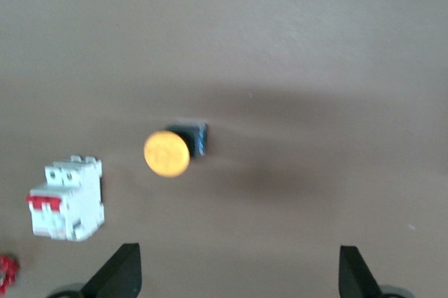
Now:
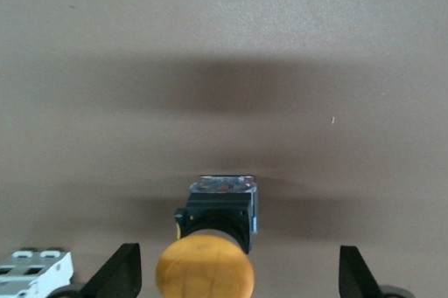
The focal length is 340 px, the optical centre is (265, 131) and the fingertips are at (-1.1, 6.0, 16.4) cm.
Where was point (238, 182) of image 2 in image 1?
[195, 126]
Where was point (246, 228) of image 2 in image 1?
[193, 141]
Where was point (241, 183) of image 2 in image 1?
[196, 126]
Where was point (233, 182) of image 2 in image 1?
[192, 125]
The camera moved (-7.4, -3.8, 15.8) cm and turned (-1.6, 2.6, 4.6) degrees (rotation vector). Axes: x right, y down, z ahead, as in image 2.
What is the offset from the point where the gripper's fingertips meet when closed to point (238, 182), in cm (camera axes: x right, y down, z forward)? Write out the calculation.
In image 1: (195, 126)
Lens distortion: small
With the camera's turn undone = (195, 126) rotated by (1.6, -2.6, -4.6) degrees = (178, 123)
Shift in x = 178 - 238 = -60 px
Pixels from centre = 178 - 265 = -87 px
Depth = (focal length * move right - pixels from centre * move ahead) / shift = (340 * (-7.4) - (-87) * 15.8) / (-60) = (-2516 - (-1374.6)) / (-60) = -1141.4 / (-60) = 19.0 cm
Right of the camera = (x - centre x) * depth / focal length = (238 - 265) * 19.0 / 340 = -1.5 cm
Down from the camera = (y - centre y) * depth / focal length = (182 - 131) * 19.0 / 340 = 2.9 cm
From the fingertips = (right, down, depth) - fingertips = (-1.5, 2.9, 19.0) - (-1.1, 6.0, 16.4) = (-0.4, -3.1, 2.6) cm
Would the fingertips close on that exact spot? no
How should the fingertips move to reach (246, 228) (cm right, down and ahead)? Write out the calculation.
In image 1: (193, 141)
Lens distortion: small
With the camera's turn undone = (193, 141) rotated by (1.6, -2.6, -4.6) degrees = (177, 138)
Shift in y = 138 - 228 = -90 px
Pixels from centre = 138 - 131 = 7 px
Depth = (focal length * move down - pixels from centre * move ahead) / shift = (340 * (-3.8) - 7 * 15.8) / (-90) = (-1292 - 110.6) / (-90) = -1402.6 / (-90) = 15.6 cm
Right of the camera = (x - centre x) * depth / focal length = (246 - 265) * 15.6 / 340 = -0.9 cm
Down from the camera = (y - centre y) * depth / focal length = (228 - 131) * 15.6 / 340 = 4.5 cm
From the fingertips = (right, down, depth) - fingertips = (-0.9, 4.5, 15.6) - (-1.1, 6.0, 16.4) = (0.2, -1.5, -0.8) cm
Would the fingertips close on that exact spot? maybe
